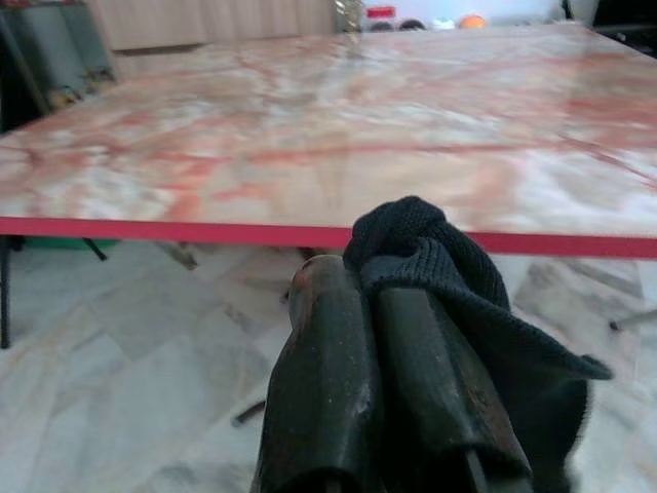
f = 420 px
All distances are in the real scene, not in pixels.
- The spot at (626,344) from the spot at (236,144), distance?
- 114.8 centimeters.
- How far is the spot at (271,213) from me, looking through this camera?
- 28.8 centimeters.
- From the camera's point of view, is the spot at (638,425) more than 50 centimeters away?
- Yes.
